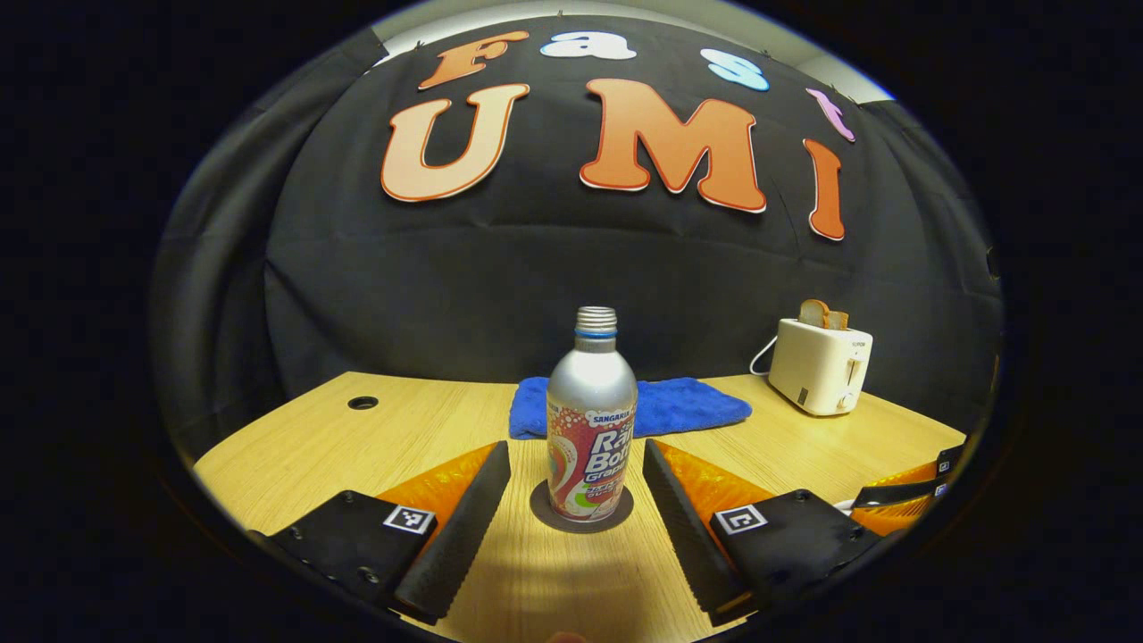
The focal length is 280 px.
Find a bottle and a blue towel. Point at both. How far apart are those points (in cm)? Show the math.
Bottle: pixel (593, 391), depth: about 14.8 cm
Blue towel: pixel (684, 405), depth: about 36.3 cm
Offset in the image plane: about 16.9 cm
Depth offset = 36.3 - 14.8 = 21.5 cm
Total distance = sqrt(offset in the image plane^2 + depth offset^2) = sqrt(16.9^2 + 21.5^2) = 27.3 cm
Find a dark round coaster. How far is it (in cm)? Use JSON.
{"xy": [541, 505], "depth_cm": 19.1}
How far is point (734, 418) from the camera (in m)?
0.338
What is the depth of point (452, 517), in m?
0.077
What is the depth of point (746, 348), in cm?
52.4
